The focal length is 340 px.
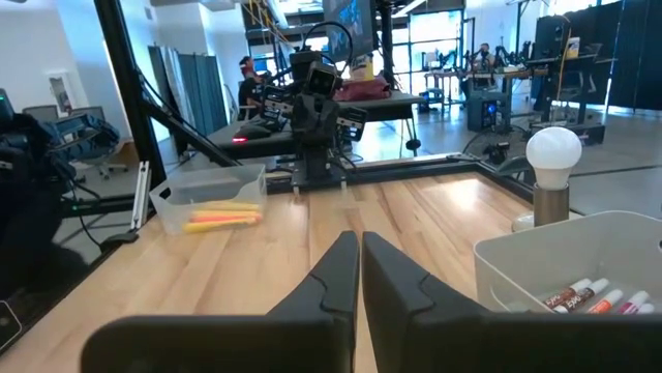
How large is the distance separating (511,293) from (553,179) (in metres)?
0.224

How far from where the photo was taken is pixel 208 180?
70.9cm

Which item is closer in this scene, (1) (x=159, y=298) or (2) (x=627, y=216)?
(2) (x=627, y=216)

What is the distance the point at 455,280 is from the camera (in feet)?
1.315

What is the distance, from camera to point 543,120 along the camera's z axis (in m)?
4.206

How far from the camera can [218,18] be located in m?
4.417

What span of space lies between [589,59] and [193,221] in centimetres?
500.8

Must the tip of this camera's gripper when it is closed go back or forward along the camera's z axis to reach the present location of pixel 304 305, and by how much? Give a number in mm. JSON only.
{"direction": "back", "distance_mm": 48}

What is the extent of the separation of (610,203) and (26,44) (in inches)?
240.08

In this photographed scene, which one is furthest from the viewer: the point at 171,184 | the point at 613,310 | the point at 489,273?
the point at 171,184

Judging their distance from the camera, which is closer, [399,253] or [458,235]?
[399,253]

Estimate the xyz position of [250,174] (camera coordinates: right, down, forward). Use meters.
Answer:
(-0.164, -0.030, 0.713)

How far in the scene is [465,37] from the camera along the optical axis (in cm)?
452.6

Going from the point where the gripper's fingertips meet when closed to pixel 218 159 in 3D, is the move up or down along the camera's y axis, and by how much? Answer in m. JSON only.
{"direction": "up", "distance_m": 0.084}

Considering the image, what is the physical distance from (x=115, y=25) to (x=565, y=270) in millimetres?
828

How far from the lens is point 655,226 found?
327 mm

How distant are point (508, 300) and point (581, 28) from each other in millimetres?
5586

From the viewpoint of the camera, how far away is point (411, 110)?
106.4cm

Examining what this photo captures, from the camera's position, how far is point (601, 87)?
4390 millimetres

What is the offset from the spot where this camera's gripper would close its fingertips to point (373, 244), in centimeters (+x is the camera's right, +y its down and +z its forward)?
(0.2, -0.3, -1.5)

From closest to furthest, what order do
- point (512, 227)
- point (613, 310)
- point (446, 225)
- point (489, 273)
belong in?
point (489, 273) → point (613, 310) → point (512, 227) → point (446, 225)

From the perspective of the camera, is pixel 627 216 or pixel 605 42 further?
pixel 605 42

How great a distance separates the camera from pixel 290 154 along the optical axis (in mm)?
1087

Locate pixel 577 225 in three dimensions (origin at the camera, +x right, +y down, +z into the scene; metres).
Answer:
(0.258, 0.037, 0.344)

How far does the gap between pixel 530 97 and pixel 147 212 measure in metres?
4.915

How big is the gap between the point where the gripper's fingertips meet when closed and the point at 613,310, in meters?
0.351

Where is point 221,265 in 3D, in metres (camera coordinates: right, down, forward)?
(-0.153, 0.111, 0.485)
